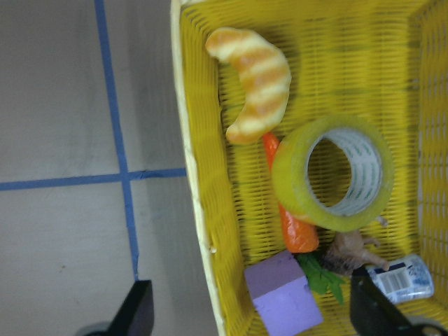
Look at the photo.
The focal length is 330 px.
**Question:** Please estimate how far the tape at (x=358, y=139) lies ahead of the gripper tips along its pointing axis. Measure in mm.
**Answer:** 164mm

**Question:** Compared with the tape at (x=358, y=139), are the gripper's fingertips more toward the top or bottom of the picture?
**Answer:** bottom

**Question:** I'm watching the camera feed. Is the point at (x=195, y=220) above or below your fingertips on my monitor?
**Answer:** above

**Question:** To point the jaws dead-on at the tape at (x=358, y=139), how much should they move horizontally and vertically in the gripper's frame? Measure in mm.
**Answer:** right 116mm, then up 70mm

